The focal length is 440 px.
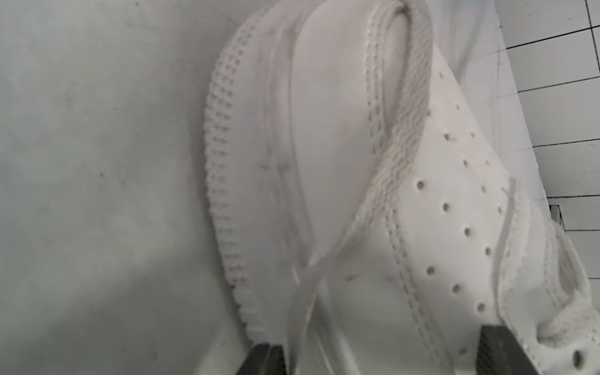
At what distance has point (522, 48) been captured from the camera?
500mm

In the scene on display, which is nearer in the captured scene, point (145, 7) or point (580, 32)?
point (145, 7)

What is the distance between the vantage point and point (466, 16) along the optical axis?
0.329 meters

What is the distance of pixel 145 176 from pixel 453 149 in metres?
0.068

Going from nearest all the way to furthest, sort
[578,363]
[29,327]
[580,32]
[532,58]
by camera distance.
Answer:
[29,327]
[578,363]
[580,32]
[532,58]

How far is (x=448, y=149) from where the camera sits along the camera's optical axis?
9.6 centimetres

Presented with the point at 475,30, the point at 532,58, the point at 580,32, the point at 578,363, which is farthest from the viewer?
the point at 532,58

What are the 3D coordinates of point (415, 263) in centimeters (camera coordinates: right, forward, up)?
(2.4, 9.1, -1.4)

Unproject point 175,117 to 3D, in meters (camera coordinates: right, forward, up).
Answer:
(-0.028, 0.106, 0.016)

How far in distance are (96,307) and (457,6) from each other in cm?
30.6

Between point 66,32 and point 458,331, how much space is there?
96 millimetres

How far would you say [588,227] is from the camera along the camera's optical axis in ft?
1.926

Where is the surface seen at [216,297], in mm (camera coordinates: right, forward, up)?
(-19, 114, -23)

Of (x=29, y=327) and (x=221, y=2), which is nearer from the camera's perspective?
(x=29, y=327)

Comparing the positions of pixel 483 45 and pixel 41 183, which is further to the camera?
pixel 483 45

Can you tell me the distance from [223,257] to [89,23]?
0.057 metres

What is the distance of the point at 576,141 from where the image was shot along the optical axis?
53.0 cm

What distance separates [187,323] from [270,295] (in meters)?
0.019

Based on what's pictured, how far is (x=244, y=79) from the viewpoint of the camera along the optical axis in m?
0.103

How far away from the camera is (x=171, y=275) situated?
0.105 metres

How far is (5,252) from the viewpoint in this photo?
0.264 feet

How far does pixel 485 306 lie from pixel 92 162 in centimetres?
8.4

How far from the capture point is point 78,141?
8.9 cm
